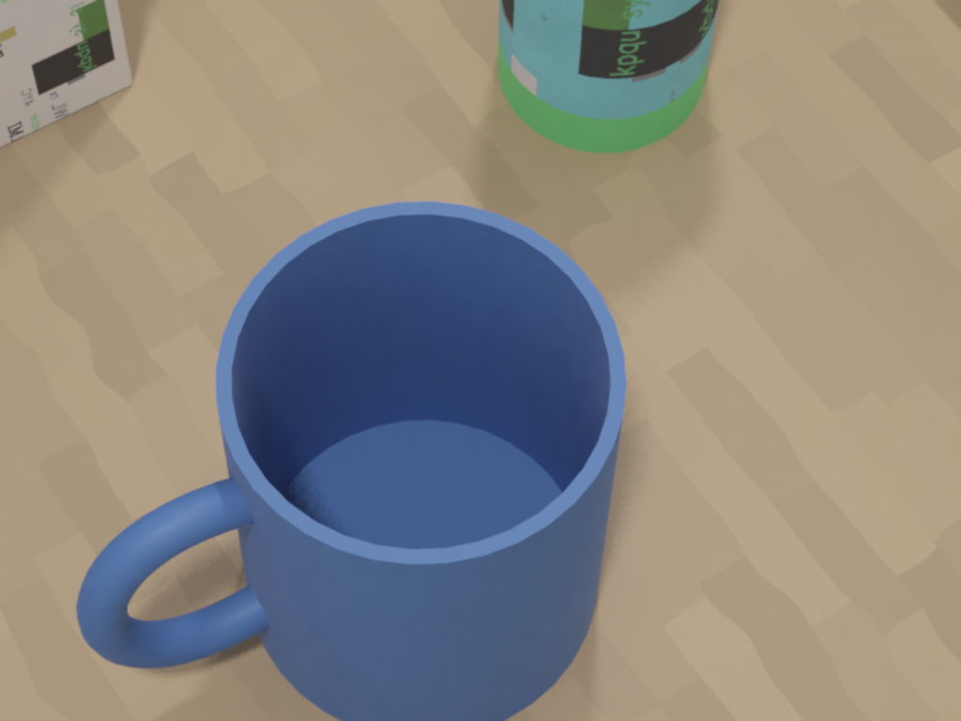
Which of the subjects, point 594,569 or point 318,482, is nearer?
point 594,569

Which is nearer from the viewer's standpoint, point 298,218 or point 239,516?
point 239,516

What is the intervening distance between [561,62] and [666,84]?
0.088 feet

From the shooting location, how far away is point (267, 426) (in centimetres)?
52.9

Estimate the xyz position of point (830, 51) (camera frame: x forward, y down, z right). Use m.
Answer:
(0.628, -0.077, 0.087)

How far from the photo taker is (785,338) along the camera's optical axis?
0.589m

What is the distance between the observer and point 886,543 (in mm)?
564

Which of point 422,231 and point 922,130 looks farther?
point 922,130

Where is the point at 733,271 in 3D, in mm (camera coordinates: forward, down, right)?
(597, -21, 60)

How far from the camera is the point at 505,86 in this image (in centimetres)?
61.6

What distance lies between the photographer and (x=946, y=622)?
55.5 centimetres

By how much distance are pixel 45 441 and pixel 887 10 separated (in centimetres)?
23.6

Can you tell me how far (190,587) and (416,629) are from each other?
0.087 meters

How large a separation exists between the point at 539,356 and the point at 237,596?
81mm

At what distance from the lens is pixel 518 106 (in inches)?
24.15

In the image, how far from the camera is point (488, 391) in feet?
1.818

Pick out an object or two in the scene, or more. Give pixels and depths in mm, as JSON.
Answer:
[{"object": "mug", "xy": [400, 443], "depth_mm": 570}]

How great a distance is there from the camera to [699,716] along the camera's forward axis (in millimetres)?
544
